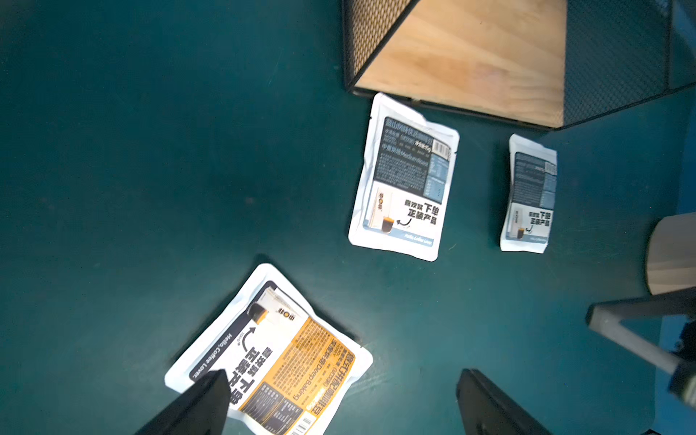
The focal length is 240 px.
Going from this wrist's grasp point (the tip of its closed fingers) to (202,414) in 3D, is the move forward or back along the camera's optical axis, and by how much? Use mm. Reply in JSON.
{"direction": "back", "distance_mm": 19}

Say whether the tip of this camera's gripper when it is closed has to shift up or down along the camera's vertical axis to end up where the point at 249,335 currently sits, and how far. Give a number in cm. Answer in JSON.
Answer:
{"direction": "down", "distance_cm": 2.2}

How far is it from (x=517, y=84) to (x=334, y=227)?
24.9 centimetres

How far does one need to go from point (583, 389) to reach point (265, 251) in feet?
1.653

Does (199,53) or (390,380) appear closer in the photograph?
(199,53)

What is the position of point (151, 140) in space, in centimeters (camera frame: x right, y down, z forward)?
(-12.2, -5.1, 15.4)

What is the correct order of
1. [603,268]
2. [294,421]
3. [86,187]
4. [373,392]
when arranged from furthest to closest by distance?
[603,268], [373,392], [294,421], [86,187]

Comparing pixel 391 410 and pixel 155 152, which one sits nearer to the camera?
pixel 155 152

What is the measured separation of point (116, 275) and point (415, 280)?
22.9 centimetres

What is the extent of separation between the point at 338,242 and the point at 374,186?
0.181ft

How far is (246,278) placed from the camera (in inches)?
7.08

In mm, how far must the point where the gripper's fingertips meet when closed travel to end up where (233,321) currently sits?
111

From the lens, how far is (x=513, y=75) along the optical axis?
10.22 inches

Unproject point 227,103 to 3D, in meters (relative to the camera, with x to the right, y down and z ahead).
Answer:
(-0.081, -0.080, 0.169)

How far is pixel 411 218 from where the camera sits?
0.226m

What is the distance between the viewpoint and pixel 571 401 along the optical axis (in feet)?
1.160

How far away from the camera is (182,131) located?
0.525 feet

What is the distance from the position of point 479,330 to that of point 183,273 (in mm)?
293

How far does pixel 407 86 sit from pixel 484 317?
0.799ft

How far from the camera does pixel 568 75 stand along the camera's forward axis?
0.953 feet

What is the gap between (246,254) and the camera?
0.179 m

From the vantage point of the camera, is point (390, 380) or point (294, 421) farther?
point (390, 380)

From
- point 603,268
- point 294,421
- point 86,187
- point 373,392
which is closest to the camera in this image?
point 86,187

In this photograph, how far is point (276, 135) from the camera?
0.182 m

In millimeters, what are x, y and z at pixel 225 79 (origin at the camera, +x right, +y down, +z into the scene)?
(-82, -95, 168)

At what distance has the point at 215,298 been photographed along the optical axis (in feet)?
0.566

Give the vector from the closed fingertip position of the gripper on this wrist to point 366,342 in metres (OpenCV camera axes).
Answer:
(0.019, 0.048, 0.125)
